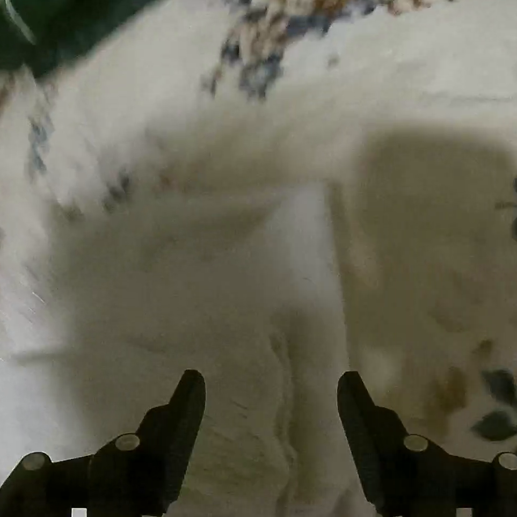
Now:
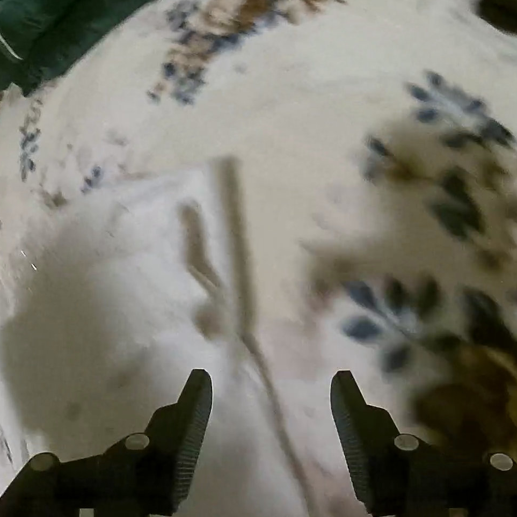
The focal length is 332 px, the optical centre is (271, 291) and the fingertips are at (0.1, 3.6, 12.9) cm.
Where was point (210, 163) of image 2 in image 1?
[294, 180]
